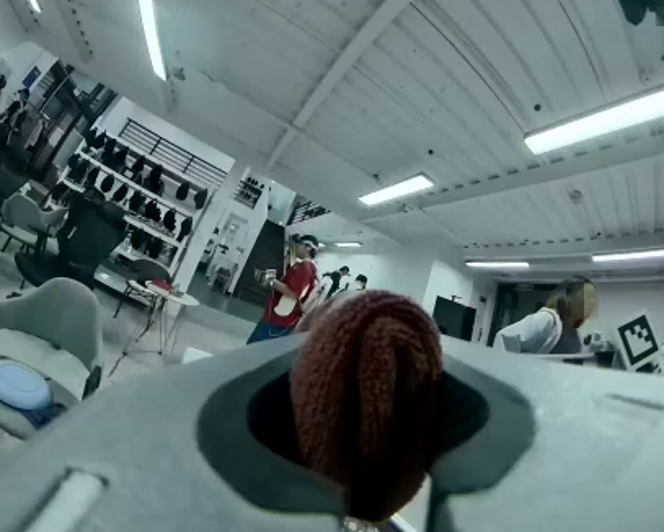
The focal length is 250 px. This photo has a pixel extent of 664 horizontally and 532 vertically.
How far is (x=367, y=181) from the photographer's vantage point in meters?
3.39

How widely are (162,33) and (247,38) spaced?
1.18 meters

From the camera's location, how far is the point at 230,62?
189.9cm

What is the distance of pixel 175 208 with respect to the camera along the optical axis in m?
2.89

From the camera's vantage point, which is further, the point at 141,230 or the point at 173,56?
the point at 141,230

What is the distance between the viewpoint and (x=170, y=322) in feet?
10.34

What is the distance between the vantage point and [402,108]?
181.4 centimetres

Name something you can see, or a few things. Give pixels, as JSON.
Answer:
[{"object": "cloth", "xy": [367, 395]}]

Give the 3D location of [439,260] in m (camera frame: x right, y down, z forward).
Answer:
(2.040, -0.058, 4.441)

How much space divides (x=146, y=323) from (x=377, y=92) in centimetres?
347.7

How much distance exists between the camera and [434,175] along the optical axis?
2.62 meters

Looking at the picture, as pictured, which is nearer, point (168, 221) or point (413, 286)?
point (168, 221)

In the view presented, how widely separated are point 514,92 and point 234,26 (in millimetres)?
2385

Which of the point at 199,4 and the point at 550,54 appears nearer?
the point at 550,54

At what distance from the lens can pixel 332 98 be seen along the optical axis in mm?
2014

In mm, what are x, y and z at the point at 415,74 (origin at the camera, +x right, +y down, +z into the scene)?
(607, -1422, 1409)

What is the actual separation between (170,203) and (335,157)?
2248 millimetres

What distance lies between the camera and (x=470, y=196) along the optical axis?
8.224 ft
